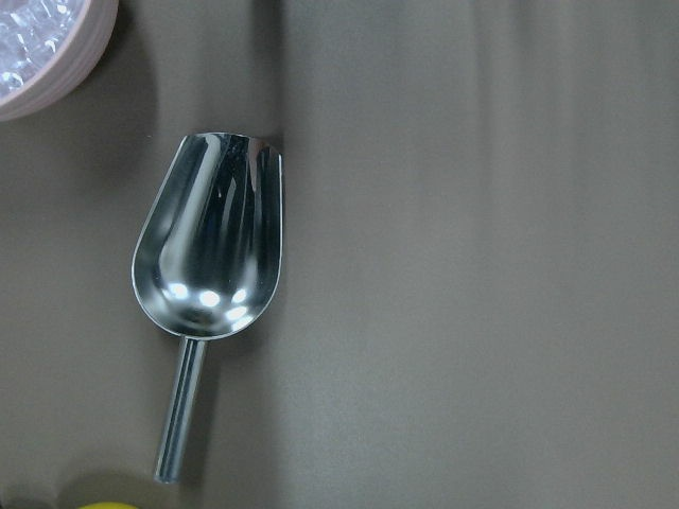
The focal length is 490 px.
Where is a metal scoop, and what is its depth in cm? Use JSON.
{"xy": [206, 264], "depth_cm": 33.0}
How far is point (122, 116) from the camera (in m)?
0.36
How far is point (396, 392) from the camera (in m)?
0.37
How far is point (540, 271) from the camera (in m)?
0.37
